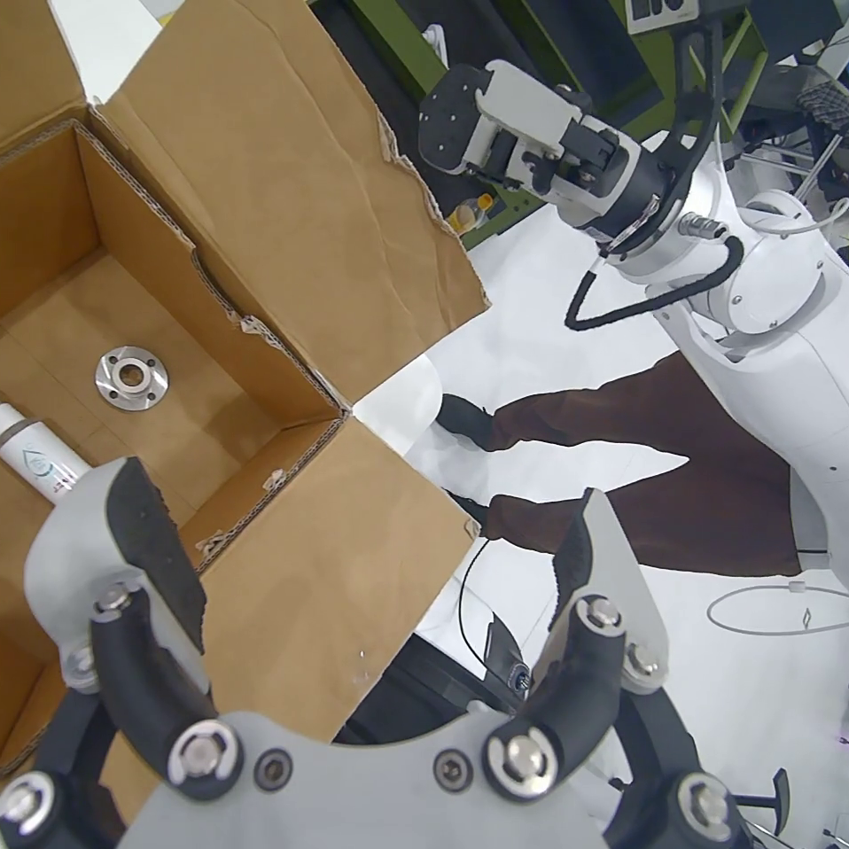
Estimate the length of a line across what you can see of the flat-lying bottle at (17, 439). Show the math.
True span ≈ 3.8 cm
Opposite edges: (1, 458), (35, 420)
Apparent span = √((35 − 1)² + (458 − 420)²) = 51 px
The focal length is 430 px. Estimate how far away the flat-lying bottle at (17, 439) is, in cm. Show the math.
Depth = focal length × true span ÷ apparent span = 430 × 3.8 ÷ 51 = 32.0 cm
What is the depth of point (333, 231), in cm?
24.8
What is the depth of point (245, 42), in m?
0.212
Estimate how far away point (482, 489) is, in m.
1.370
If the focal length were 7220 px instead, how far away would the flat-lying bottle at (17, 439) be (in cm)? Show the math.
Depth = focal length × true span ÷ apparent span = 7220 × 3.8 ÷ 51 = 538.0 cm
